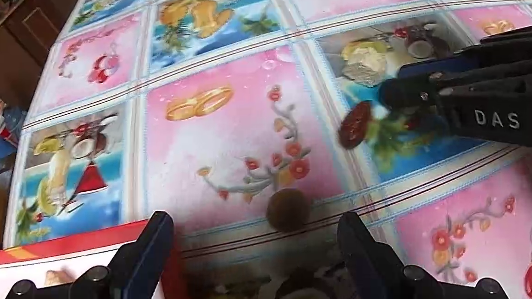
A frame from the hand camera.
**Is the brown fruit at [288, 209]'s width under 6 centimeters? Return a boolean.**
true

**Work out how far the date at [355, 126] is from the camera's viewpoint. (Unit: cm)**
17.6 centimeters

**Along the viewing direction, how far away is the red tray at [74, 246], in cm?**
13.9 centimeters

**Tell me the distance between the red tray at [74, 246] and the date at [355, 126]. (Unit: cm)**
19.2 centimeters

